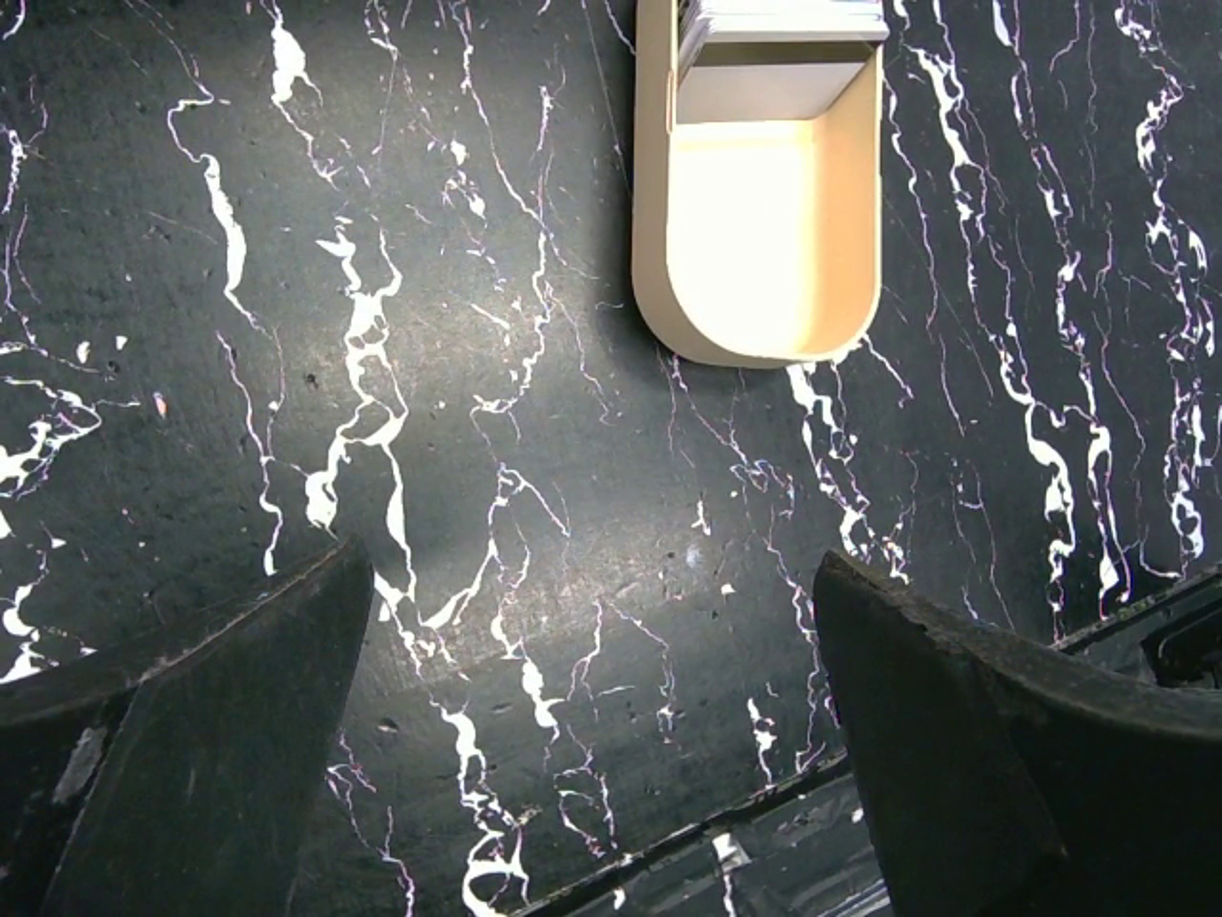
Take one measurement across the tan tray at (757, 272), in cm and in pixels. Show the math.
Actual size ~ 10.6 cm
Edges: (635, 182), (879, 185)
Apparent size = sqrt((879 - 635)**2 + (185 - 182)**2) = 244 px
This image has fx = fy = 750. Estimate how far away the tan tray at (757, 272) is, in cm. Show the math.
Depth = focal length * actual size / apparent size = 750 * 10.6 / 244 = 32.6 cm
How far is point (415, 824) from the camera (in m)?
0.290
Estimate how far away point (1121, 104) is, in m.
0.436
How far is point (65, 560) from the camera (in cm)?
25.0
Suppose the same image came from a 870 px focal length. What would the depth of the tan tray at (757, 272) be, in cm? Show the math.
Depth = focal length * actual size / apparent size = 870 * 10.6 / 244 = 37.8 cm
